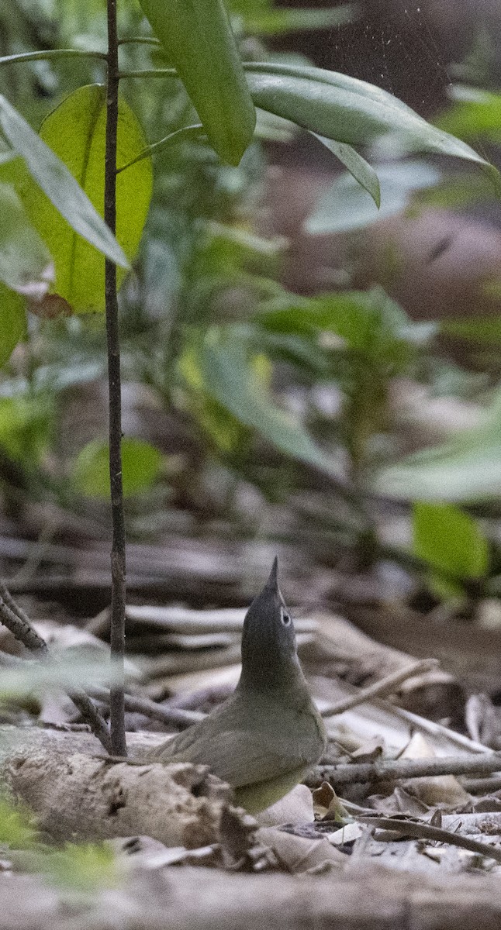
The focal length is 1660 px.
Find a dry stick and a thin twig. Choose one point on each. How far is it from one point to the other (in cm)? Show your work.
Dry stick: at (151, 707), depth ~ 77.3 cm
Thin twig: at (381, 687), depth ~ 82.8 cm
Gap across the image ~ 11.1 cm
Depth gap = 82.8 - 77.3 = 5.5 cm
Straight-line distance = sqrt(gap across the image**2 + depth gap**2) = sqrt(11.1**2 + 5.5**2) = 12.4 cm
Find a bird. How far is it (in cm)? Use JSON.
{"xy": [259, 714], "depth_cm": 67.3}
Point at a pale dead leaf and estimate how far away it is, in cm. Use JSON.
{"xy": [300, 850], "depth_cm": 61.6}
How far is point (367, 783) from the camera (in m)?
0.757
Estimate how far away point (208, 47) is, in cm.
59.1
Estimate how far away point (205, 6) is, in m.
0.591
